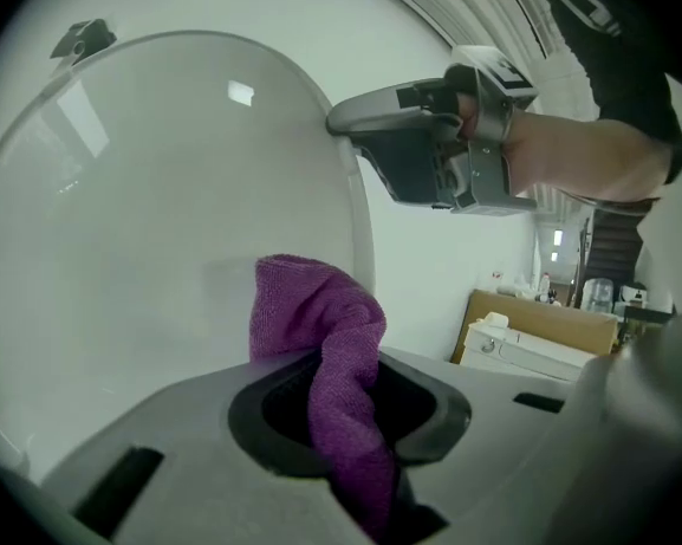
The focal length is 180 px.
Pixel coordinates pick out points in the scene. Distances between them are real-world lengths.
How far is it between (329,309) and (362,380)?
0.146 ft

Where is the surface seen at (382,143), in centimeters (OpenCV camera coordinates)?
(3.9, -12.0, 14.1)

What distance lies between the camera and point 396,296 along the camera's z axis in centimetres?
59.7

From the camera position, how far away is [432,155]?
0.438 ft

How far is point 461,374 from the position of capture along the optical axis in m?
0.066

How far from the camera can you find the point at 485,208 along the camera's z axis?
0.125 m

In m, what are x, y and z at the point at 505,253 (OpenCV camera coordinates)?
(1.269, -0.129, 1.084)

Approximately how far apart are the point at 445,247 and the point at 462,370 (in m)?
0.765

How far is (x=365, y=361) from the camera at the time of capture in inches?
3.45

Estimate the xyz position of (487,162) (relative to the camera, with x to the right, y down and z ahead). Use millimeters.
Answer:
(118, -87, 104)

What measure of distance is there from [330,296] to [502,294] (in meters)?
1.139

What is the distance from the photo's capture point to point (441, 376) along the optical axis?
0.068 meters

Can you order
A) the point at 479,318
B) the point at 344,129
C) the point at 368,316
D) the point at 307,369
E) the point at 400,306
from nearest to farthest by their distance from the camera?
the point at 307,369 → the point at 368,316 → the point at 344,129 → the point at 400,306 → the point at 479,318

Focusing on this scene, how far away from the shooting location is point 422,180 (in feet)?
0.504

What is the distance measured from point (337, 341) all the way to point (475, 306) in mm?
1101

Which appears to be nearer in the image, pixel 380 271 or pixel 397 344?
pixel 380 271

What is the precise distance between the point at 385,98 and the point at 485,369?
29.14 inches

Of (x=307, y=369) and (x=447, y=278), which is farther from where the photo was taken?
(x=447, y=278)

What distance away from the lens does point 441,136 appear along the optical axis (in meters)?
0.119

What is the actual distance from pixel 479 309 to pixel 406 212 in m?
0.746

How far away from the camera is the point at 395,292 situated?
0.591 m

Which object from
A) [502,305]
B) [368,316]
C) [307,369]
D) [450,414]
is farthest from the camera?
[502,305]

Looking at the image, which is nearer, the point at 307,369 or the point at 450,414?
the point at 450,414
